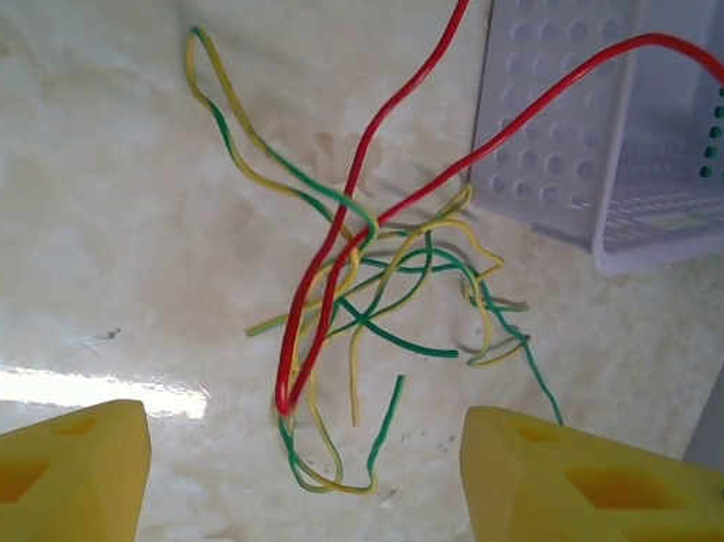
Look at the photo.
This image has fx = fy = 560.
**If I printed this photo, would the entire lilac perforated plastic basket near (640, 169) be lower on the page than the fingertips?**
No.

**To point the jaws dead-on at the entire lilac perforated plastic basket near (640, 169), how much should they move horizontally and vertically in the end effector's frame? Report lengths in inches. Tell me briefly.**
Move 9.5 inches to the right and 2.6 inches down.

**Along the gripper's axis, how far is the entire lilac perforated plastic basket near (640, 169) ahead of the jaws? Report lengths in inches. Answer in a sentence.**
Ignoring sideways offset, the entire lilac perforated plastic basket is ahead of the fingertips along the gripper's axis by 12.1 inches.

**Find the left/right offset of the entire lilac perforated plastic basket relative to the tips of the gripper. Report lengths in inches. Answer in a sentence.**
Centering the tool tip on the entire lilac perforated plastic basket calls for a sideways translation of 9.5 inches to the right.

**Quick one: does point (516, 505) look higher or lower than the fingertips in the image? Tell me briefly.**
Point (516, 505) is lower in the image.

